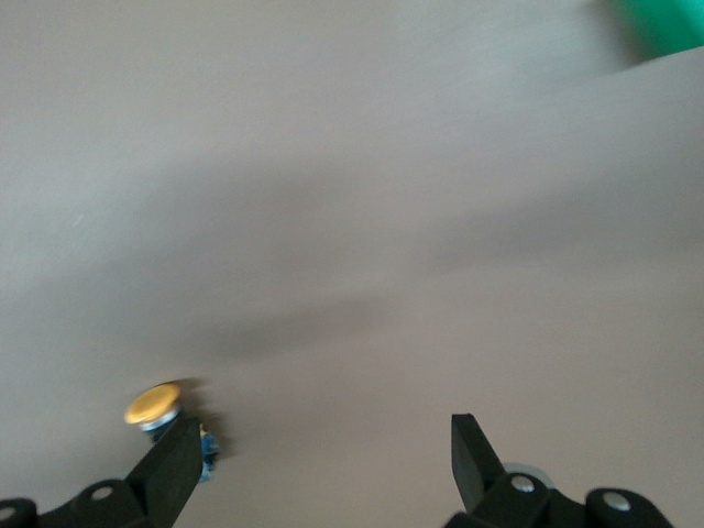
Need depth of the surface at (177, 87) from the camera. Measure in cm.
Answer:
26.7 cm from the camera.
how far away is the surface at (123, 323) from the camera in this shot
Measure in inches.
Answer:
It's roughly 12.5 in from the lens.
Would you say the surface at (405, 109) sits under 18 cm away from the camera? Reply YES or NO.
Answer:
NO
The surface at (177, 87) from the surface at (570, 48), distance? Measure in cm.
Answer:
Best guess: 24.5 cm.
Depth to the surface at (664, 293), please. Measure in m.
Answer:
I'd estimate 0.308 m.
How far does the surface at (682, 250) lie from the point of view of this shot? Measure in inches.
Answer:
11.7 in from the camera.
